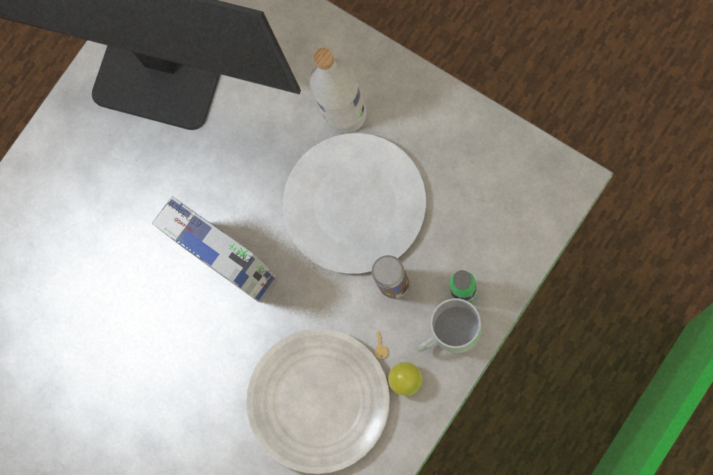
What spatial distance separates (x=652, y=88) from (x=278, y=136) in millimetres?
1221

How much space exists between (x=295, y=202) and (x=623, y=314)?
3.624 ft

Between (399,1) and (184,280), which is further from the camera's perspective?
(399,1)

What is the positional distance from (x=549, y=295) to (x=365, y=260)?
95.9cm

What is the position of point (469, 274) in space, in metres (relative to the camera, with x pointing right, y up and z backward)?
(0.181, -0.060, -2.014)

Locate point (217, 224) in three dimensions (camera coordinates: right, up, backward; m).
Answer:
(-0.245, 0.023, -2.214)

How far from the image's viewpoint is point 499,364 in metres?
2.98

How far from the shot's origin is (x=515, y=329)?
3.00 m

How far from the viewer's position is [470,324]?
2.13 meters

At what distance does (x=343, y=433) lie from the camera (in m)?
2.12

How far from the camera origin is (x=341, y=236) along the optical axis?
2183 millimetres

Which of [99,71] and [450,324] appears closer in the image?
[450,324]

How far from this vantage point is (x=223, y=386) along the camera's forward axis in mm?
2157

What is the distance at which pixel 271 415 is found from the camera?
2.13 metres

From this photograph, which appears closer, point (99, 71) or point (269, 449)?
point (269, 449)

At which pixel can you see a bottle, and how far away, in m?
(463,286), 2.012 m

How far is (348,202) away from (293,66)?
275 mm

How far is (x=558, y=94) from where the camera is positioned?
309.6 cm
